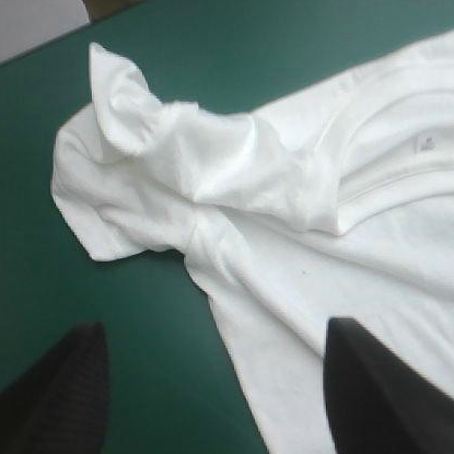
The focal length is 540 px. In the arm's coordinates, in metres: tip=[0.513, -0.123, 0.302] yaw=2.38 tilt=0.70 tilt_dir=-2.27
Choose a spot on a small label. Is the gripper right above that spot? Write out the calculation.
Small label: at (423, 146)
Going straight down, the gripper lands at: (238, 387)
Error right in the picture: about 0.132 m
Error up in the picture: about 0.153 m
Picture right, in the arm's axes = (cos(yaw), sin(yaw)) = (cos(2.38), sin(2.38)) = (-0.724, 0.690)
Picture up, in the arm's axes = (-sin(yaw), cos(yaw)) = (-0.690, -0.724)
Move = error right * picture right + error up * picture up = 0.132 * (-0.724, 0.690) + 0.153 * (-0.690, -0.724) = (-0.201, -0.020) m
Target = tip + move = (0.513, -0.123) + (-0.201, -0.020) = (0.312, -0.143) m
Length of the move = sqrt((-0.201)^2 + (-0.020)^2) = 0.202 m
Lined up (within 0.02 m)? 0.202 >= 0.02, so no
